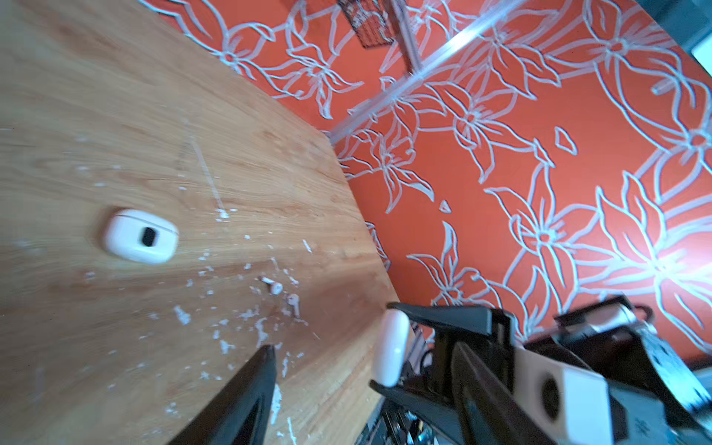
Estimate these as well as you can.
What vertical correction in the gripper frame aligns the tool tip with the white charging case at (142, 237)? Down: 33 mm.
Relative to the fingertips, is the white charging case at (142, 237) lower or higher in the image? Higher.
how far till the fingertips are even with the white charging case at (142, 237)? 137 mm.
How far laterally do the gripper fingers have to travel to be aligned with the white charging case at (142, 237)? Left: 200 mm.
